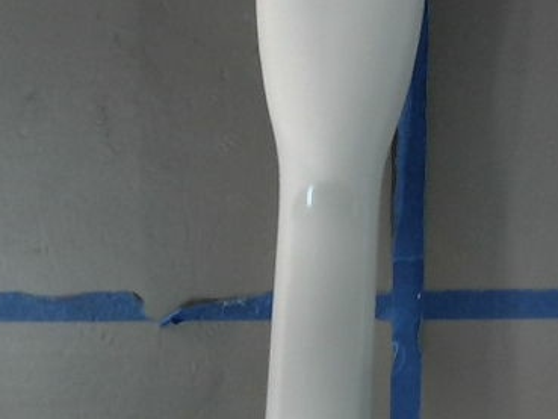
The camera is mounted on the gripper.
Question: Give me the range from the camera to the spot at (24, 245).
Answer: 22.1 centimetres

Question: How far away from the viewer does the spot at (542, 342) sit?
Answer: 21.8 centimetres

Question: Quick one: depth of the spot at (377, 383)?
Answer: 22.5 centimetres

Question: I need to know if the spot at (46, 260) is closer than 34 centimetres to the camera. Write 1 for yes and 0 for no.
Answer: 1

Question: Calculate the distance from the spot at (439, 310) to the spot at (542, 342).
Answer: 3.4 centimetres

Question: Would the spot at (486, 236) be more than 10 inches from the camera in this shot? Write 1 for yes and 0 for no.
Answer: 0

